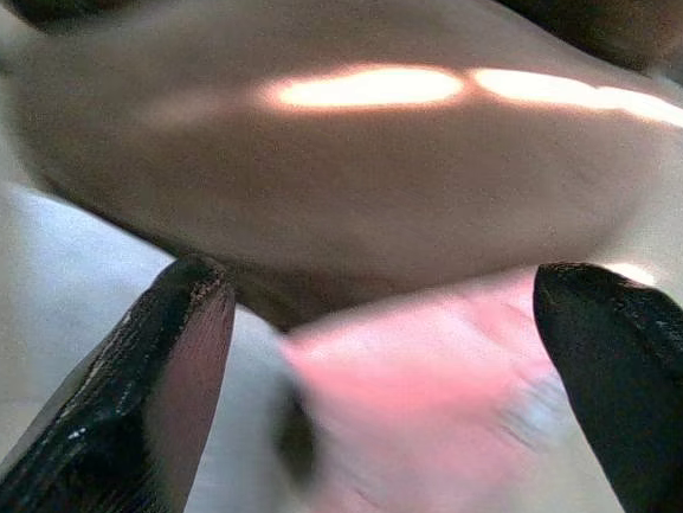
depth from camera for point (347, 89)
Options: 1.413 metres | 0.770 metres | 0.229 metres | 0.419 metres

0.419 metres

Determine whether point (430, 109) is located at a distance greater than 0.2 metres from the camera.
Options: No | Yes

Yes

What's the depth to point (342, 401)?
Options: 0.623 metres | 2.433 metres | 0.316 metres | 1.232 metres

0.316 metres

